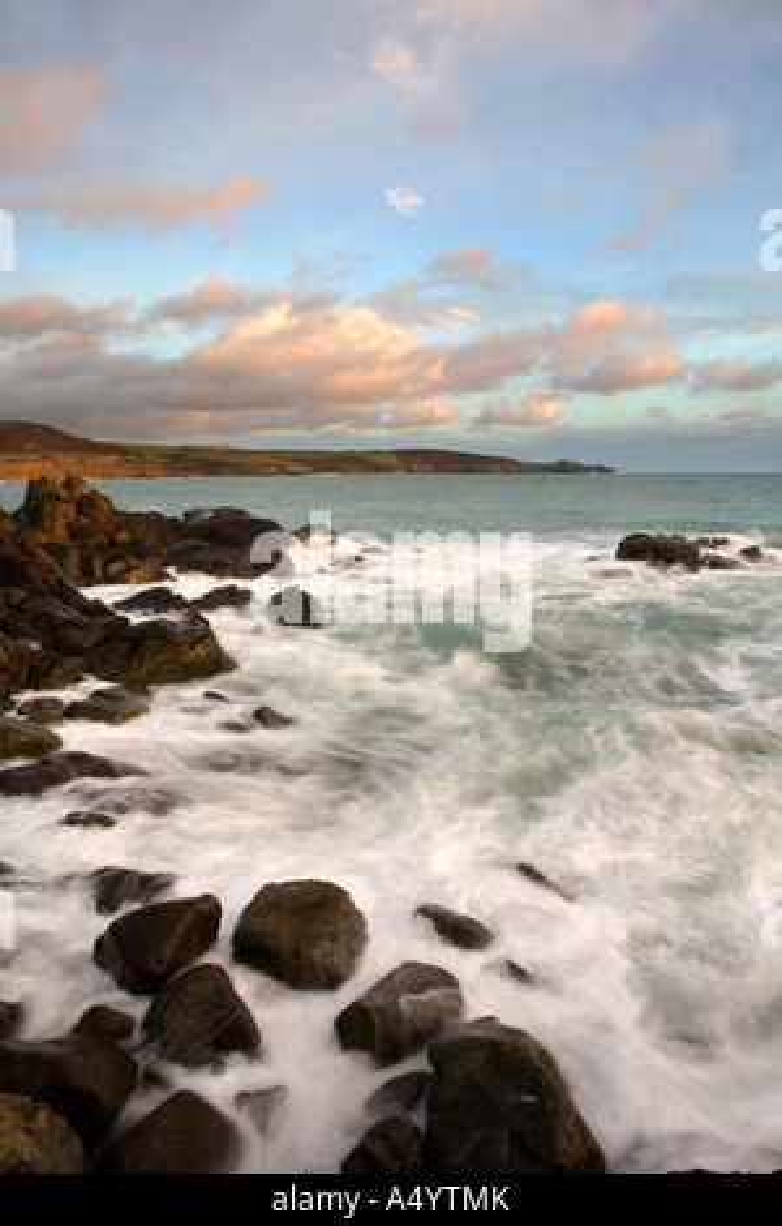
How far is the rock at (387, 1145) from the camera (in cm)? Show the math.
Edge pixels: (342, 1161), (424, 1161)
Actual span ≈ 37.2 cm
Span in the image = 424 - 342 = 82 px
Focal length ≈ 740 px
Distance = focal length · actual span / span in the image = 740 · 37.2 / 82 = 335.7 cm
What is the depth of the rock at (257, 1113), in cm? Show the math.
Edge pixels: (261, 1088), (261, 1136)
Actual span ≈ 24.8 cm
Span in the image = 1136 - 1088 = 48 px
Distance = focal length · actual span / span in the image = 740 · 24.8 / 48 = 382.3 cm
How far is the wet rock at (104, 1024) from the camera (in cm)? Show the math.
Edge pixels: (79, 1018), (134, 1032)
Actual span ≈ 31.2 cm
Span in the image = √((134 - 79)² + (1032 - 1018)²) = 57 px
Distance = focal length · actual span / span in the image = 740 · 31.2 / 57 = 405.1 cm
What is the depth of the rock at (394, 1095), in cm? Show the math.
Edge pixels: (368, 1097), (426, 1095)
Actual span ≈ 29.5 cm
Span in the image = √((426 - 368)² + (1097 - 1095)²) = 58 px
Distance = focal length · actual span / span in the image = 740 · 29.5 / 58 = 376.4 cm
